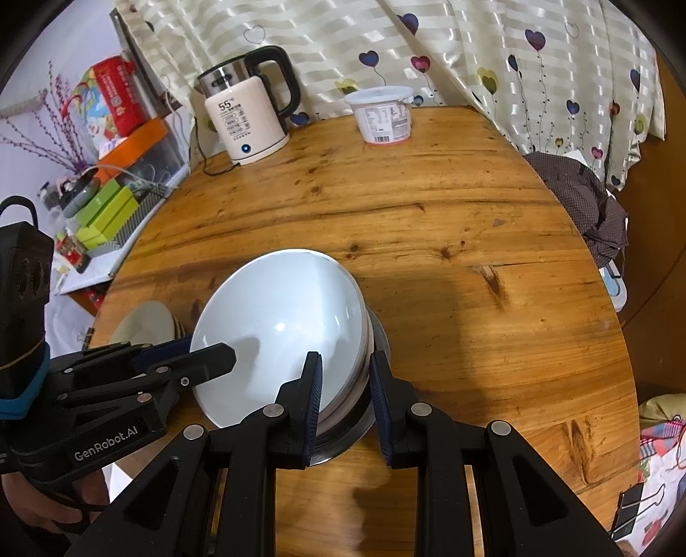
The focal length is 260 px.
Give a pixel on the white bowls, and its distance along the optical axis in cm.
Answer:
[279, 317], 18.0 cm

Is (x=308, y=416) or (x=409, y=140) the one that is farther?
(x=409, y=140)

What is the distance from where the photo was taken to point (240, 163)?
19.68 inches

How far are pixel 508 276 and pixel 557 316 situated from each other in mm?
59

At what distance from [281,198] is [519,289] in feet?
1.057

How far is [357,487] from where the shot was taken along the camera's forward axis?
0.139 meters

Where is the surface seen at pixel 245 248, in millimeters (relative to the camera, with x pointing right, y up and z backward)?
(-121, 54, -312)

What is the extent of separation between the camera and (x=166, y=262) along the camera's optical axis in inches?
14.08

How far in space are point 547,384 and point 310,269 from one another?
0.189 metres

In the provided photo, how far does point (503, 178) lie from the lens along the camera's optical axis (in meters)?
0.278

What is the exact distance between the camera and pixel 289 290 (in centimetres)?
17.4

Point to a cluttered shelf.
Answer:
(107, 205)

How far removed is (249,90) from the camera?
37.9cm

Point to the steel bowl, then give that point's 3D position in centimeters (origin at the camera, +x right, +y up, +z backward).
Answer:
(343, 441), at (0.0, -8.2, -12.7)

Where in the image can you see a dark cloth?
[578, 201]

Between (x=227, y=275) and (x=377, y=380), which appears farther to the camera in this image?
(x=227, y=275)

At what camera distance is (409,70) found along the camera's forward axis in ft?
1.502

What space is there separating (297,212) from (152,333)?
23.1 cm

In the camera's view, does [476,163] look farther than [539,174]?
No

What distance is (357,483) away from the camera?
5.55 inches

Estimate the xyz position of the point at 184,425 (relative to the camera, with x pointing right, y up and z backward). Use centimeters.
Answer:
(-14.8, -12.6, -19.2)
